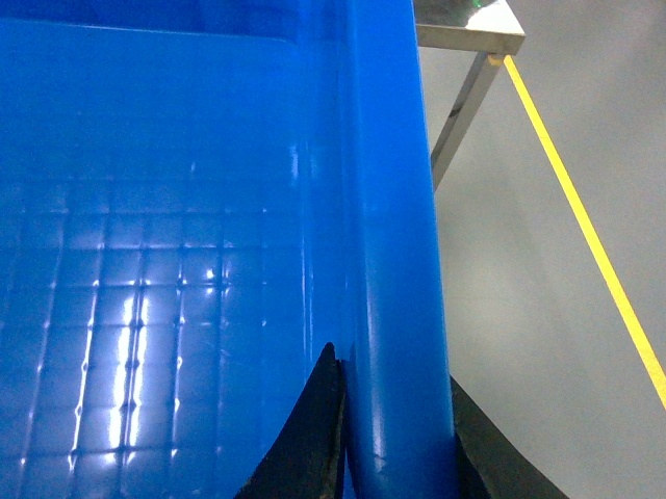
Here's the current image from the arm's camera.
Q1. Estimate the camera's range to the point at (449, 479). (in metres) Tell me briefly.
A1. Looks like 0.066 metres.

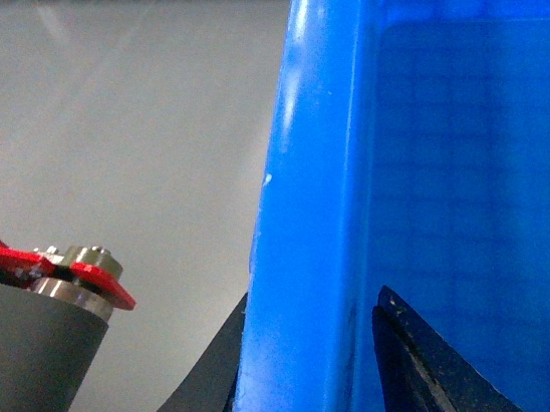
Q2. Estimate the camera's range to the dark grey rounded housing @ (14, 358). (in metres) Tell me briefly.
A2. Looks like 0.331 metres.

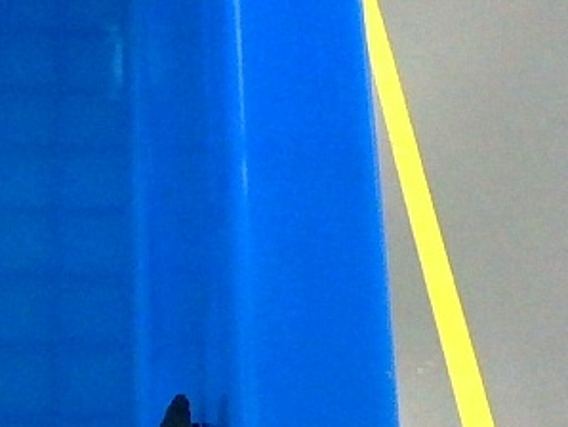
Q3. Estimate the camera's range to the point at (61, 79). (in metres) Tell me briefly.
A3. Looks like 0.241 metres.

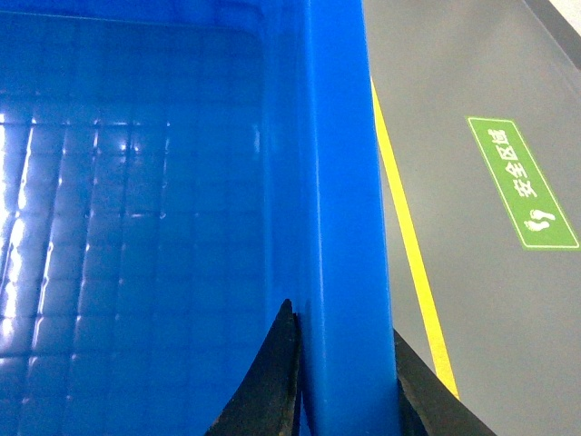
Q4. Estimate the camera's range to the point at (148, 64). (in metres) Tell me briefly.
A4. Looks like 0.251 metres.

